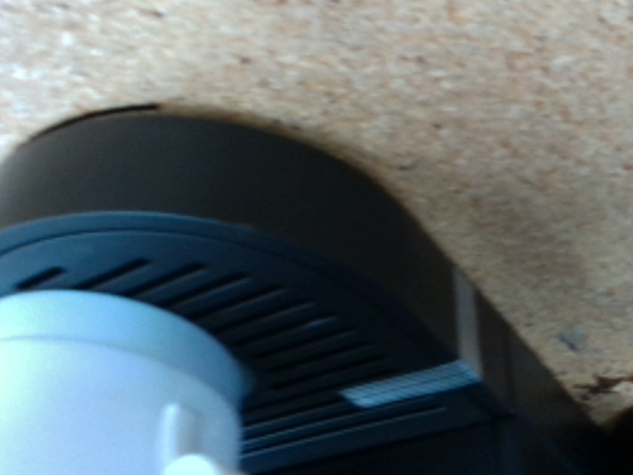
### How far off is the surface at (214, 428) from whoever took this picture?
150 mm

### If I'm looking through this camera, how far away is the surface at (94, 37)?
140 mm

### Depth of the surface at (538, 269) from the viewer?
183 mm

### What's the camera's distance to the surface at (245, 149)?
145 mm

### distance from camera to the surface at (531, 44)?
133 mm

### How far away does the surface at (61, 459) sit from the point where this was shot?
128 mm

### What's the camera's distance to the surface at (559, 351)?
210 mm

